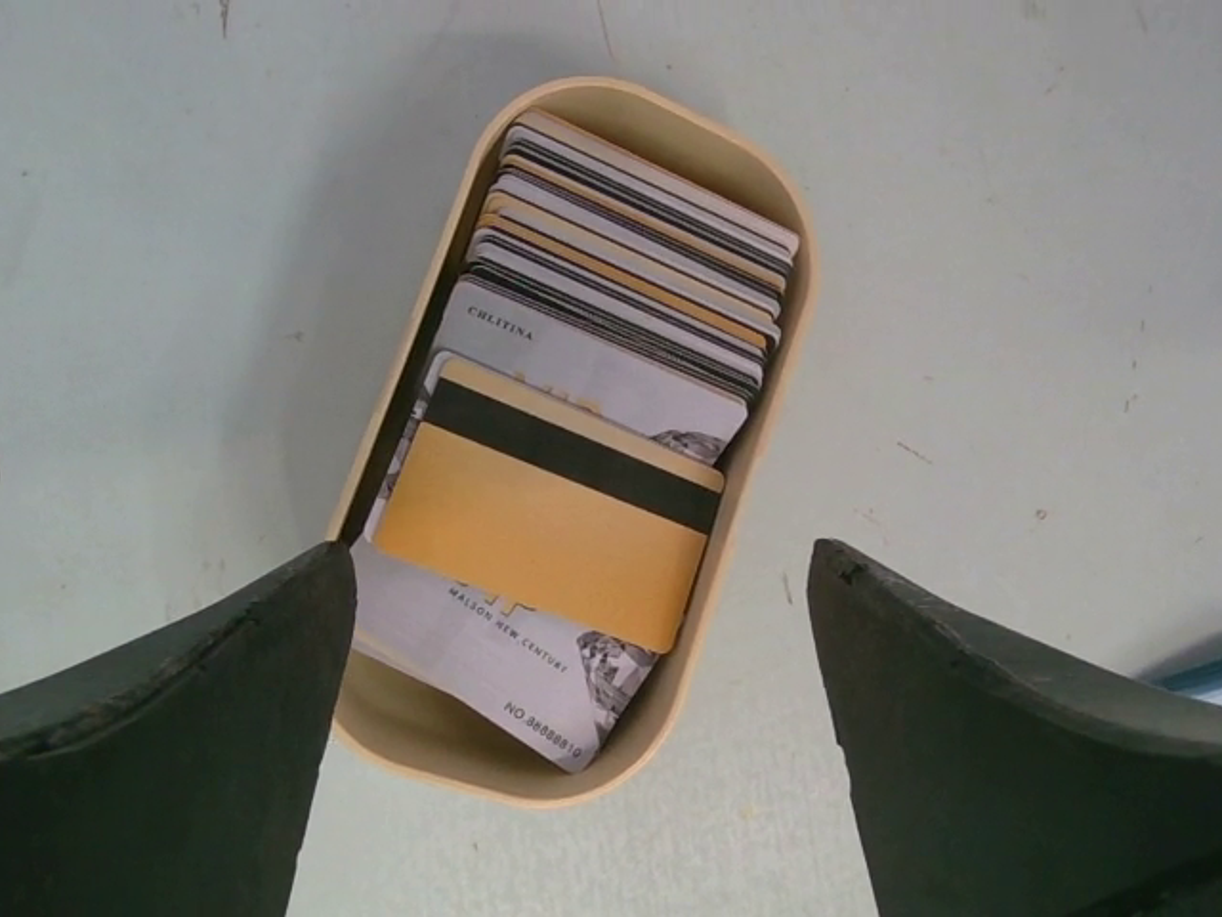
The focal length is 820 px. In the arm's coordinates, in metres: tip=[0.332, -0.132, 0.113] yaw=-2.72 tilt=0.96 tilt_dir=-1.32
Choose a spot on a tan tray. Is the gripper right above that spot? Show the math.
Tan tray: at (407, 726)
Spot straight below the gripper: (520, 542)
Gap right in the picture ≈ -0.028 m
Gap up in the picture ≈ -0.049 m
Picture right, in the arm's axes = (cos(yaw), sin(yaw)) = (cos(-2.72), sin(-2.72)) = (-0.912, -0.409)
Picture up, in the arm's axes = (-sin(yaw), cos(yaw)) = (0.409, -0.912)
Move = gap right * picture right + gap up * picture up = -0.028 * (-0.912, -0.409) + (-0.049) * (0.409, -0.912) = (0.005, 0.056) m
Goal = tip + move = (0.332, -0.132) + (0.005, 0.056) = (0.337, -0.076) m
Length of the move = sqrt(0.005^2 + 0.056^2) = 0.056 m
Lined up (within 0.02 m)? 0.056 >= 0.02, so no
